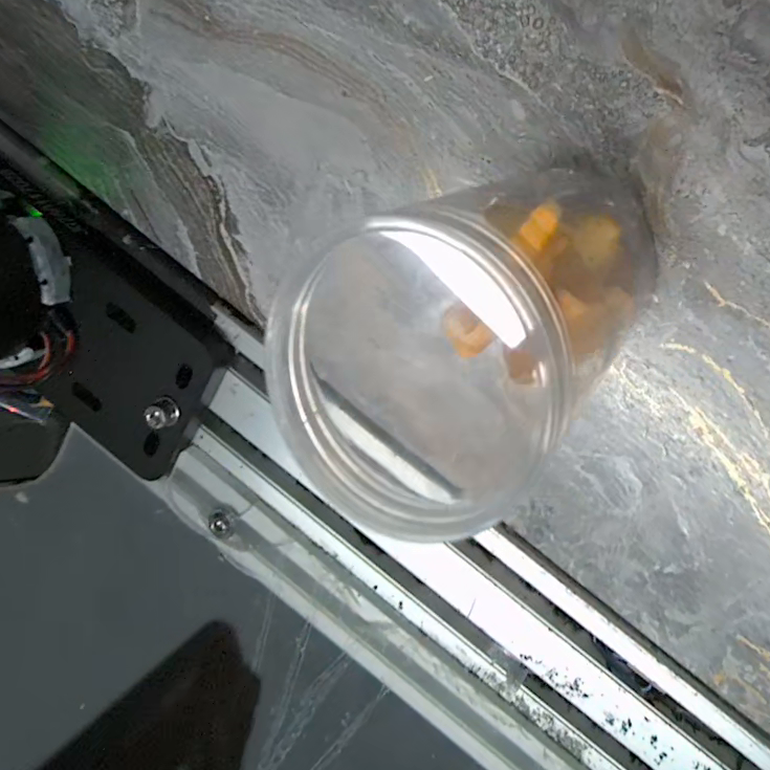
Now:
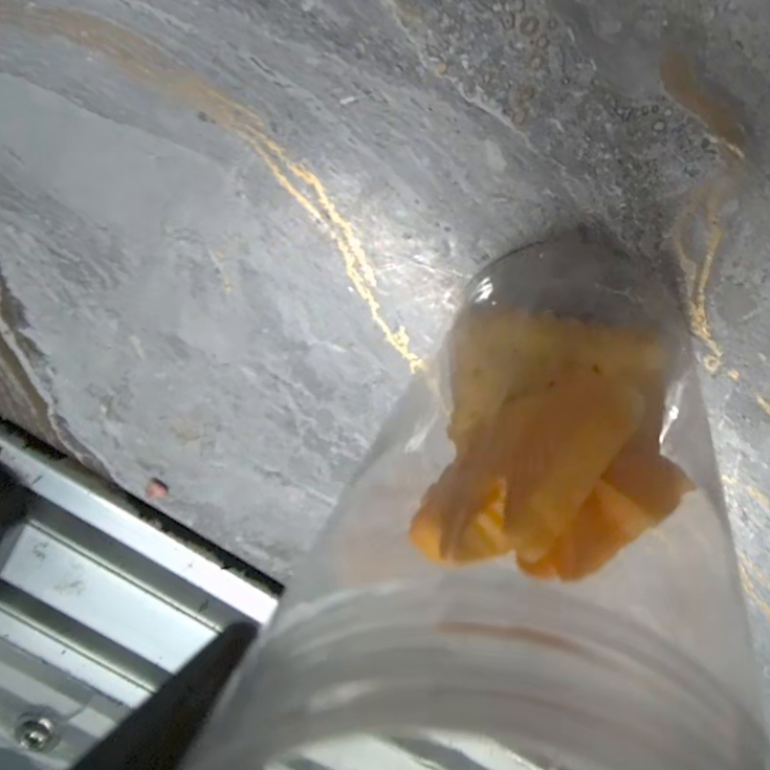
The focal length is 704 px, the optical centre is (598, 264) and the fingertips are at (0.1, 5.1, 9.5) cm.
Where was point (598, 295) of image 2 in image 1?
[587, 201]
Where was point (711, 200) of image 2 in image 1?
[662, 134]
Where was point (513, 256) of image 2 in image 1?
[531, 177]
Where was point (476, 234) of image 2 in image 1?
[506, 164]
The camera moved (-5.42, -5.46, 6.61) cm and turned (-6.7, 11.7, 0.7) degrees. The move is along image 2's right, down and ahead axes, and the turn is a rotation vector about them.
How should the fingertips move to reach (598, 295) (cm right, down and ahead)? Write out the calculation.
In image 1: (587, 201)
Lens distortion: small
Without the rotation = (587, 201) rotated by (6.7, -11.7, -0.7) degrees = (438, 115)
Disparity in y = 115 − 295 = -180 px
Pixels from centre = 115 − 264 = -149 px
Depth = (focal length × move down − pixels from centre × move ahead) ÷ disparity = (704 × (-5.46) − (-149) × 6.61) ÷ (-180) = (-3843.84 − (-984.89)) ÷ (-180) = -2858.95 ÷ (-180) = 15.9 cm
Right of the camera = (x − centre x) × depth ÷ focal length = (598 − 598) × 15.9 ÷ 704 = 0.0 cm
Down from the camera = (y − centre y) × depth ÷ focal length = (295 − 264) × 15.9 ÷ 704 = 0.7 cm
Offset = (right, down, depth) − fingertips = (0.0, 0.7, 15.9) − (0.1, 5.1, 9.5) = (-0.1, -4.4, 6.4) cm
If I closed now, would that point be between the fingertips? no
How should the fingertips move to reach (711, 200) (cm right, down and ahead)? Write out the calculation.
In image 1: (662, 134)
Lens distortion: small
Without the rotation = (662, 134) rotated by (6.7, -11.7, -0.7) degrees = (515, 46)
Disparity in x = 515 − 711 = -196 px
Pixels from centre = 515 − 598 = -83 px
Depth = (focal length × move right − pixels from centre × move ahead) ÷ disparity = (704 × (-5.42) − (-83) × 6.61) ÷ (-196) = (-3815.68 − (-548.63)) ÷ (-196) = -3267.05 ÷ (-196) = 16.7 cm
Right of the camera = (x − centre x) × depth ÷ focal length = (711 − 598) × 16.7 ÷ 704 = 2.7 cm
Down from the camera = (y − centre y) × depth ÷ focal length = (200 − 264) × 16.7 ÷ 704 = -1.5 cm
Offset = (right, down, depth) − fingertips = (2.7, -1.5, 16.7) − (0.1, 5.1, 9.5) = (2.6, -6.6, 7.2) cm
If I closed now, would that point be between the fingertips? no
